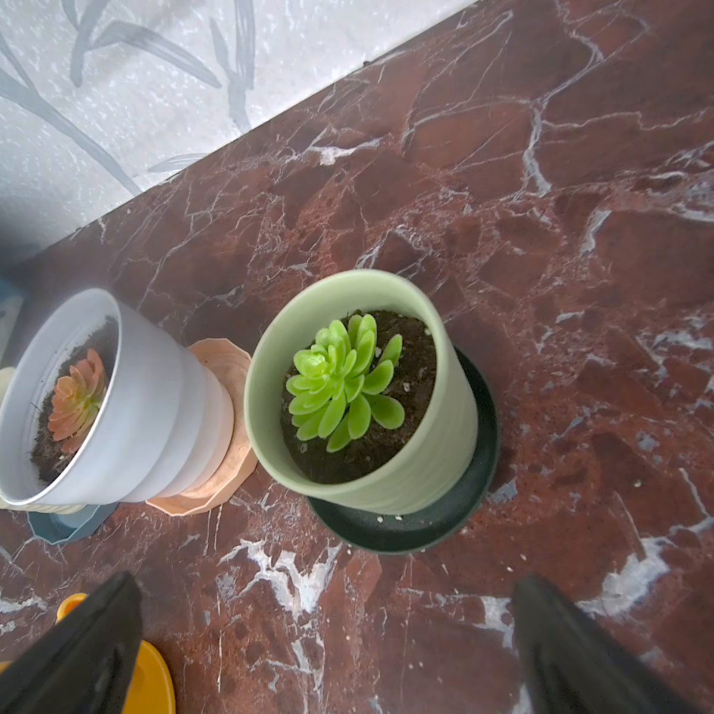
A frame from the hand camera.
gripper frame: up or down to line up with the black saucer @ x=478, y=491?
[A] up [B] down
B
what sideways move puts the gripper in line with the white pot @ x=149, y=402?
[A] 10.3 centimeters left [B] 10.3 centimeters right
A
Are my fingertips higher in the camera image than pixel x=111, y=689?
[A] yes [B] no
A
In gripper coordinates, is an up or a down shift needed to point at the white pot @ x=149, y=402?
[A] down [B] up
A
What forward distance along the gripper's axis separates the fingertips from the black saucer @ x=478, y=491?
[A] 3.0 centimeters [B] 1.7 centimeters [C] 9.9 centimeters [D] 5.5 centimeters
C
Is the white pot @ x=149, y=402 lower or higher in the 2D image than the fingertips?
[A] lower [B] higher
B
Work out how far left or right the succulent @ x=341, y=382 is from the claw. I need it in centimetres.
0.7 centimeters right
